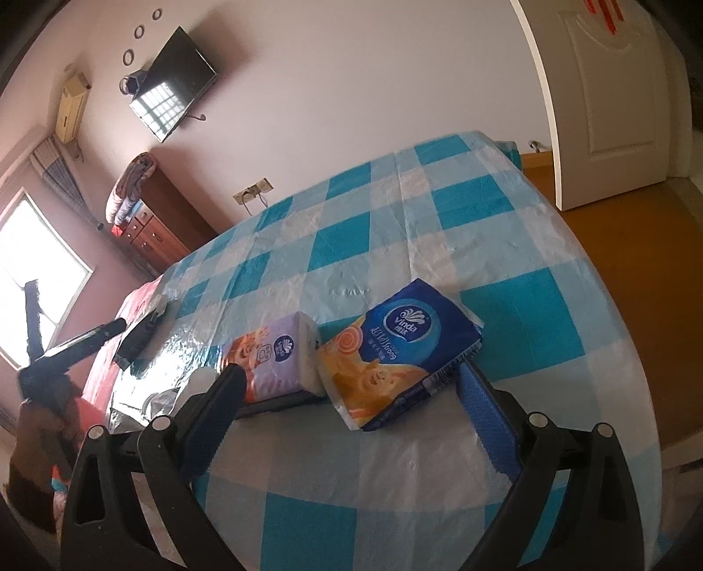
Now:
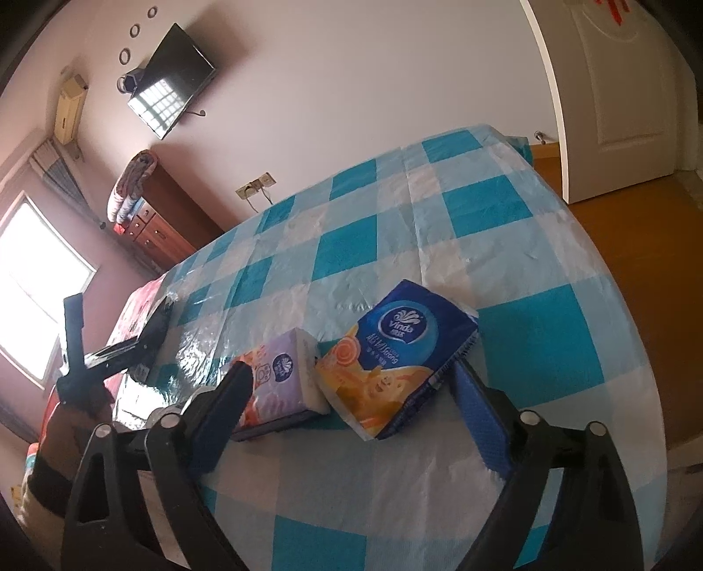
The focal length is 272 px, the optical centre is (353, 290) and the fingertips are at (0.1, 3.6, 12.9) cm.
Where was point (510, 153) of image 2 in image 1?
[496, 156]
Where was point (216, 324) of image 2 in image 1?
[215, 314]
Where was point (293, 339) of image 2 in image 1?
[296, 322]
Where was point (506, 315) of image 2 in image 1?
[487, 296]
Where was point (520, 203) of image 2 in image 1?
[503, 199]
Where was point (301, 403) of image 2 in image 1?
[298, 383]
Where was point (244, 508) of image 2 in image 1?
[236, 489]
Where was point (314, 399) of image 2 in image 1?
[311, 380]
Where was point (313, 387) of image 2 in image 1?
[311, 369]
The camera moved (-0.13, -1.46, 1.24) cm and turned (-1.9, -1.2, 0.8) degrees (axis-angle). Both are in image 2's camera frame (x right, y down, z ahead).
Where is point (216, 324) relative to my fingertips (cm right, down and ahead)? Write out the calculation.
Match in image 1: (215, 314)
Lens distortion: noticeable, but triangulation still works here
With the camera's turn undone = (215, 314) rotated by (1.9, 1.2, -0.8) degrees = (223, 307)
Parallax in y = 307 - 324 = -17 px
Pixels from centre = 307 - 290 = 17 px
Depth = (focal length · move down - pixels from centre · move ahead) / parallax = (272 · (-1.46) - 17 · 1.24) / (-17) = (-397.12 - 21.08) / (-17) = -418.2 / (-17) = 24.6 cm
Right of the camera ≈ -13.7 cm
Down from the camera ≈ 3.4 cm
Offset = (right, down, depth) - fingertips = (-13.7, 3.4, 24.6) - (0.1, 3.6, 12.9) = (-13.8, -0.2, 11.7) cm
Is that point where the fingertips would close? no
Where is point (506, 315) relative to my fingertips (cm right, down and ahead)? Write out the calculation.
Match in image 1: (487, 296)
Lens distortion: too large to triangulate
Depth ≈ 12.0 cm
Right of the camera ≈ 7.7 cm
Down from the camera ≈ 1.3 cm
Offset = (right, down, depth) - fingertips = (7.7, 1.3, 12.0) - (0.1, 3.6, 12.9) = (7.6, -2.3, -0.9) cm
Is that point where the fingertips would close? no
